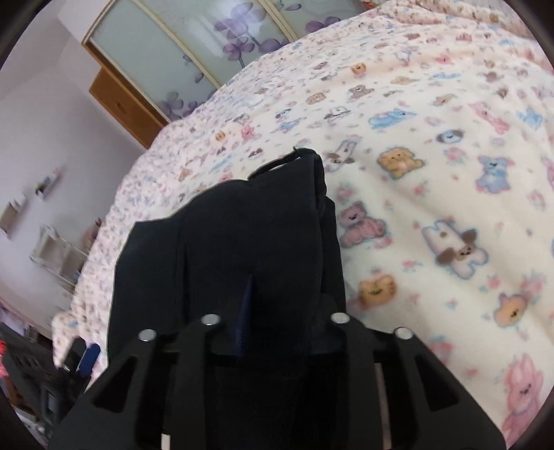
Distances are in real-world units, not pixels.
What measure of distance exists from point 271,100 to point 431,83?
26.3 centimetres

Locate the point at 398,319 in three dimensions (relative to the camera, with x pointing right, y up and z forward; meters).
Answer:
(0.061, -0.047, 0.088)

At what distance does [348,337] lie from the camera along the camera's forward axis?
65 mm

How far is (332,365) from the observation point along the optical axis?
6.3cm

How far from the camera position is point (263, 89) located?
0.495 m

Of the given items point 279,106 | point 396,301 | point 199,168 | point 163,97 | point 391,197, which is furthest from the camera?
point 163,97

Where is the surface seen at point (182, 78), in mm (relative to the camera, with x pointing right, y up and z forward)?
(-924, 1439, 1571)

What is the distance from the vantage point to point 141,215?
0.461 metres

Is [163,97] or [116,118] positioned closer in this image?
[163,97]

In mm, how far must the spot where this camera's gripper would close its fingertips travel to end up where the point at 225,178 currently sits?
188

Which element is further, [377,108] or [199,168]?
[199,168]

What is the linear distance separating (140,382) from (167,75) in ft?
7.781

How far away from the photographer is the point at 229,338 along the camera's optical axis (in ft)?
0.227

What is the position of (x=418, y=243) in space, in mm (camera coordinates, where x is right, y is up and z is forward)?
(81, -10, 102)

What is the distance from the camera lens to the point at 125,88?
1.481 metres

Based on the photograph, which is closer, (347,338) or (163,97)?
(347,338)

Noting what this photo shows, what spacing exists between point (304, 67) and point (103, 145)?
307.5 centimetres

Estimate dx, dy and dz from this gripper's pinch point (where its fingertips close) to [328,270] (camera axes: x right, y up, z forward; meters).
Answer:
(0.027, 0.012, -0.015)

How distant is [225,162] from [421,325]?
309mm

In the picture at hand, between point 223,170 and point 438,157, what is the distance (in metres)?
0.263

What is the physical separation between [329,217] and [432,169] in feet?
0.272

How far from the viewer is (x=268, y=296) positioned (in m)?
0.107

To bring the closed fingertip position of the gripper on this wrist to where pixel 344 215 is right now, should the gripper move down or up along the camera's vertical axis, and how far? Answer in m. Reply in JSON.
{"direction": "up", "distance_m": 0.044}

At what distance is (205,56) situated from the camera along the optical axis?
4.631ft

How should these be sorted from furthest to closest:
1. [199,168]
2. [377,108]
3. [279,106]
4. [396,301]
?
[199,168], [279,106], [377,108], [396,301]

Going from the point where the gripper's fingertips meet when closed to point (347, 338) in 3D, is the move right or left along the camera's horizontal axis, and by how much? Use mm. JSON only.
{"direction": "right", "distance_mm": 23}

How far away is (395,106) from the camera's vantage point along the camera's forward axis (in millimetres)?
170
